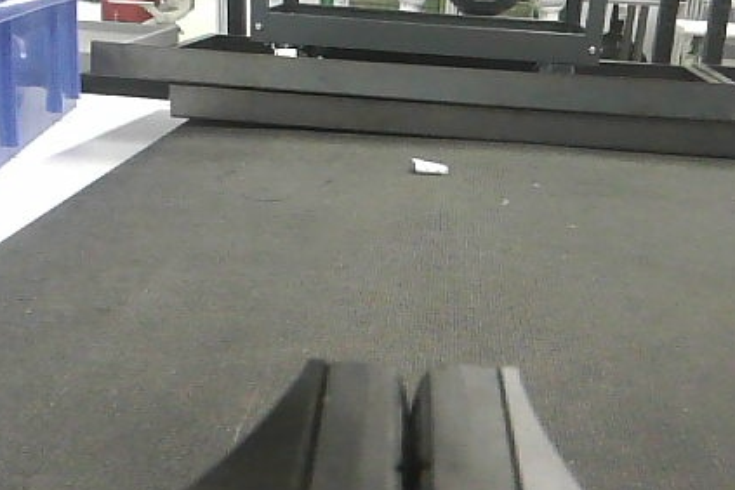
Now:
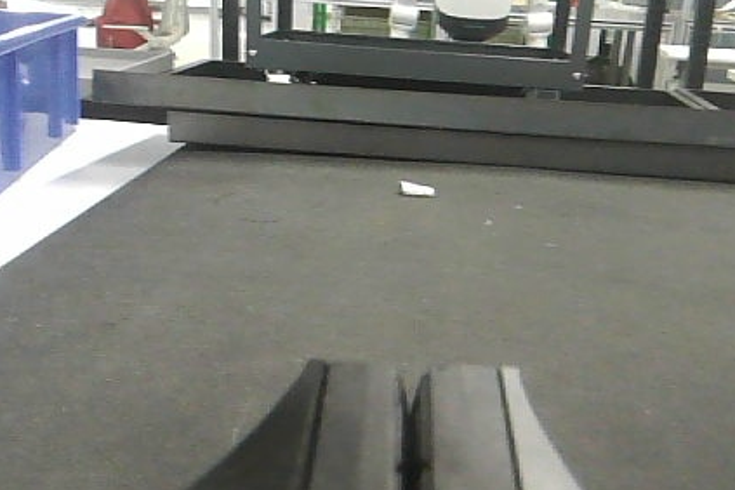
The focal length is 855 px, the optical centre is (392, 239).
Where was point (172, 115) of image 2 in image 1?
[174, 89]
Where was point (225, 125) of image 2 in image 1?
[229, 100]
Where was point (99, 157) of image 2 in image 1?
[100, 132]
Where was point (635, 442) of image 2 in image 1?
[671, 442]
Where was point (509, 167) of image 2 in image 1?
[525, 144]
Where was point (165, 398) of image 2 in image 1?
[162, 392]
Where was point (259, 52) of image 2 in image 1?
[265, 26]
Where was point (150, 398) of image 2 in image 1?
[146, 392]
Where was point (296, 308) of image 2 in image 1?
[303, 293]
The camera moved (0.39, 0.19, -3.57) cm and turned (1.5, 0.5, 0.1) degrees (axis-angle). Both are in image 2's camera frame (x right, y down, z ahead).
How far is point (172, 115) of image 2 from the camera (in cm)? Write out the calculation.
Same point in image 1: (174, 89)
Lens distortion: small
Without the rotation = (174, 89) rotated by (-1.5, -0.5, -0.1) degrees = (167, 112)
Shift in x = 167 - 172 = -5 px, too small to triangulate
Depth ~ 99.3 cm
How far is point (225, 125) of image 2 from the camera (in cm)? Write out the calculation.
Same point in image 1: (229, 100)
Lens distortion: small
Without the rotation = (229, 100) rotated by (-1.5, -0.5, -0.1) degrees = (222, 123)
Shift in x = 222 - 225 = -3 px, too small to triangulate
Depth ~ 98.9 cm
